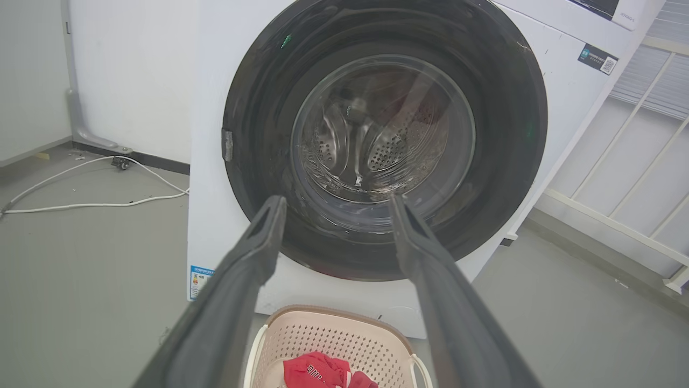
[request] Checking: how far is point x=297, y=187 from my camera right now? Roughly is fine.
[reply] 48 centimeters
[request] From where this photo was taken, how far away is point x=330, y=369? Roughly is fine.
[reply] 54 centimeters
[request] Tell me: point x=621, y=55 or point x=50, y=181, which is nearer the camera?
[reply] point x=621, y=55
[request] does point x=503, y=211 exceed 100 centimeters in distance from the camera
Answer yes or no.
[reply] no
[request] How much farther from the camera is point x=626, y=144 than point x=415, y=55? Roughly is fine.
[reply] 82 centimeters
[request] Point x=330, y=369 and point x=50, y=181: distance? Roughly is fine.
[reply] 108 centimeters
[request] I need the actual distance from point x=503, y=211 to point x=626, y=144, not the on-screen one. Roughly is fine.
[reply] 133 centimeters
